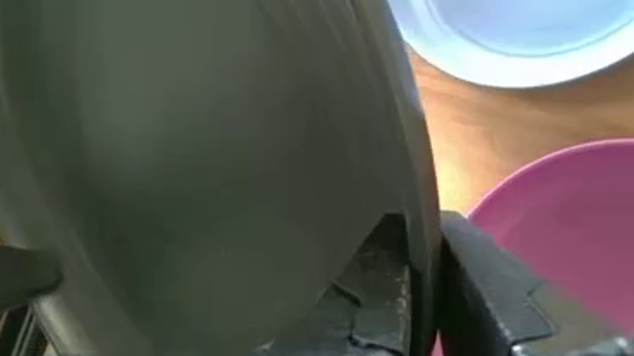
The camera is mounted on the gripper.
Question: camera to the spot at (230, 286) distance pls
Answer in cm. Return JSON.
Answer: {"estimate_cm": 16.3}

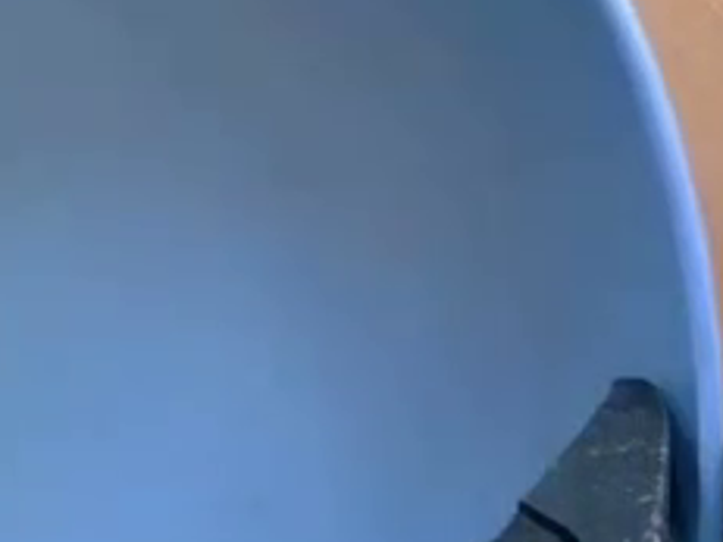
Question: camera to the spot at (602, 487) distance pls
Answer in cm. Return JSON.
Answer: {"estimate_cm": 7.5}

